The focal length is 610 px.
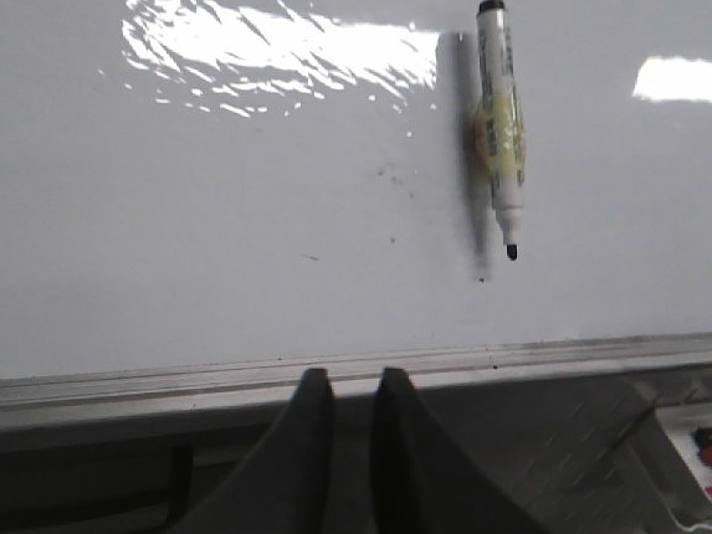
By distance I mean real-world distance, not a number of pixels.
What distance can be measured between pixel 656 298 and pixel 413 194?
0.536 ft

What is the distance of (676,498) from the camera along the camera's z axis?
19.66 inches

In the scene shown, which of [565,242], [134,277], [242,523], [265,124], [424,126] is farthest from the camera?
[565,242]

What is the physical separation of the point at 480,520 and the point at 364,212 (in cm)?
22.0

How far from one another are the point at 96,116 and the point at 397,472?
0.21 meters

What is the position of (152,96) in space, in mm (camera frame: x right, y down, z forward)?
(-84, -71, 251)

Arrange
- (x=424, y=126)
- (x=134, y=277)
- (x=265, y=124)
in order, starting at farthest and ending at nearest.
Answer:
(x=424, y=126) > (x=265, y=124) > (x=134, y=277)

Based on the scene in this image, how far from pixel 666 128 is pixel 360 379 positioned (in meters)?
0.24

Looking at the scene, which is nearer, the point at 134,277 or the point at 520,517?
the point at 520,517

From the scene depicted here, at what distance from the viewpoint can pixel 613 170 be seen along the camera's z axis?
346mm

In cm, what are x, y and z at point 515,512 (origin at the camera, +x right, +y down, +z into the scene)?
(1.9, 3.0, 7.7)

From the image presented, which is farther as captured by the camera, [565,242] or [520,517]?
[565,242]

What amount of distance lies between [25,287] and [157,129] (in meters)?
0.08

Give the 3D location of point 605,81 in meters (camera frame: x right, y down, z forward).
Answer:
(0.142, -0.106, 0.347)

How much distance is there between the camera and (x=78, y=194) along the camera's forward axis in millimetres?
240

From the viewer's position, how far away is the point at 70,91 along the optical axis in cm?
24.0

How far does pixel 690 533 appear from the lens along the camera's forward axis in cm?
50.1

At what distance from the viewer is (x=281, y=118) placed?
0.894 ft

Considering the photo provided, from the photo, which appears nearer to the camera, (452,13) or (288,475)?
(288,475)

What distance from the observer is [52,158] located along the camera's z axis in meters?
0.24

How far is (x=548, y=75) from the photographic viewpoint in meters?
0.33

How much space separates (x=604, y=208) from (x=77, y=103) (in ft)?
0.89

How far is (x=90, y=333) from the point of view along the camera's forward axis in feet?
0.79
